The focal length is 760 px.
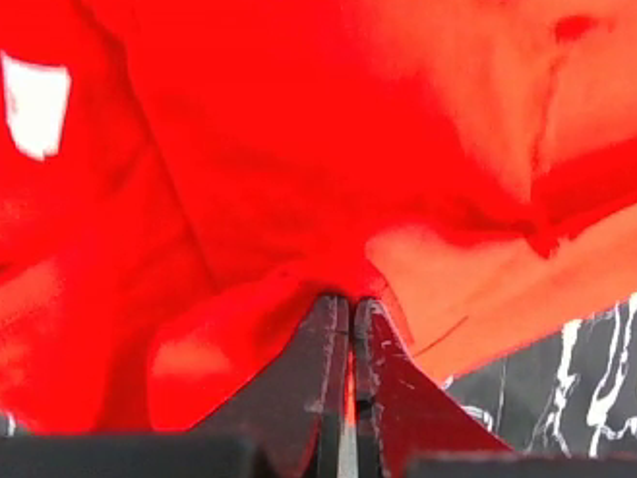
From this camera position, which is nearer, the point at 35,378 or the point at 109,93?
the point at 109,93

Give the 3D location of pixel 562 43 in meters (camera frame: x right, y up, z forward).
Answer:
(0.110, 0.088, 0.330)

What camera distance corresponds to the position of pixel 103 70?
0.25m

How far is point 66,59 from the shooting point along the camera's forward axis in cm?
24.4

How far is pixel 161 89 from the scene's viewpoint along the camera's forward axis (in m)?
0.26

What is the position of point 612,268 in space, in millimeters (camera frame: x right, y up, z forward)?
(154, -15, 386)

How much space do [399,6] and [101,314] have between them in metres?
0.16

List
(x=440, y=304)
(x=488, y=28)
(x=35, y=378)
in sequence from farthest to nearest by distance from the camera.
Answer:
(x=440, y=304)
(x=488, y=28)
(x=35, y=378)

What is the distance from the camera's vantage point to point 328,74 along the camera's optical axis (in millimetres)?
285

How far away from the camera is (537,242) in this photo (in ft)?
1.13

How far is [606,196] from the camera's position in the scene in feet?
1.21

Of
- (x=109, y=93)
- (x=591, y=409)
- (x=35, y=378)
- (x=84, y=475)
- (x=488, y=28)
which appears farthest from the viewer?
(x=591, y=409)

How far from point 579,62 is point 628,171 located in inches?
2.70

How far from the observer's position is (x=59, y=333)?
276 mm

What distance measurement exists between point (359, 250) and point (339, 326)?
201 millimetres

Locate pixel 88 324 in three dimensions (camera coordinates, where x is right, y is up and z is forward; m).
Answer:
(-0.083, -0.031, 0.280)

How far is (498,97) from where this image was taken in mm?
321

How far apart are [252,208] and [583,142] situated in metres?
0.17

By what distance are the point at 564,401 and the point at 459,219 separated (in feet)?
0.52

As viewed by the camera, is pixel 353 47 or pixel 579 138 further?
pixel 579 138

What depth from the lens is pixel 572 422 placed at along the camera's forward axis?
0.44 meters

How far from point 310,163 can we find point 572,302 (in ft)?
0.57

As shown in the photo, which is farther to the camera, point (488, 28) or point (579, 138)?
point (579, 138)
